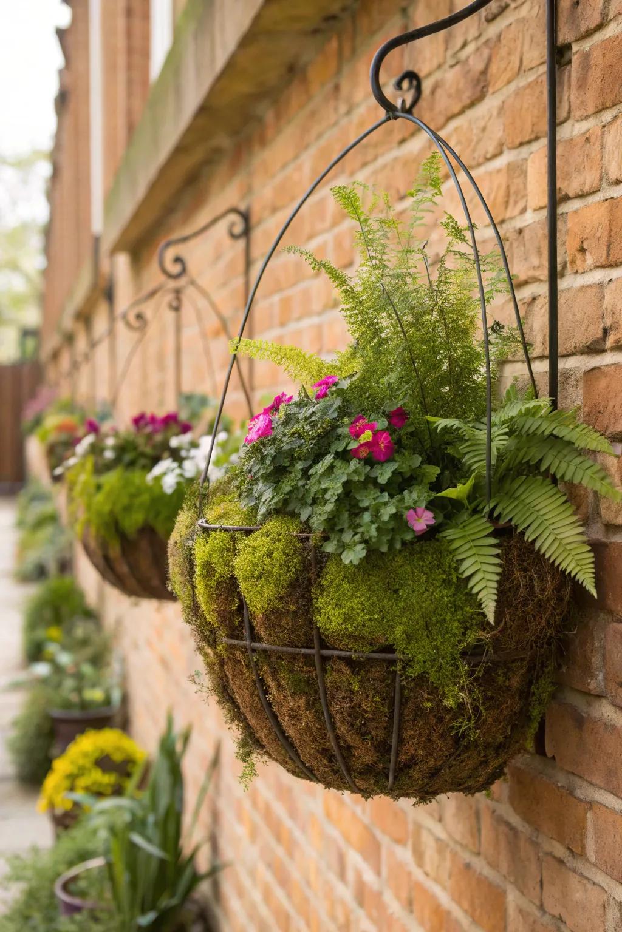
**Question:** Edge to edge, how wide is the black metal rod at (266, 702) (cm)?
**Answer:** 0.6

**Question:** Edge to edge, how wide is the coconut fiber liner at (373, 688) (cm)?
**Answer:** 33.0

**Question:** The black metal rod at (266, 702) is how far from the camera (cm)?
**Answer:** 145.9

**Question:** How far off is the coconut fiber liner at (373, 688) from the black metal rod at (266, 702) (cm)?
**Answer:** 13.7

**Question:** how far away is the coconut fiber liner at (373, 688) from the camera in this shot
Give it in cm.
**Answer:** 138.0

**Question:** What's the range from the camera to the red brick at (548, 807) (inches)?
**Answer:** 60.4

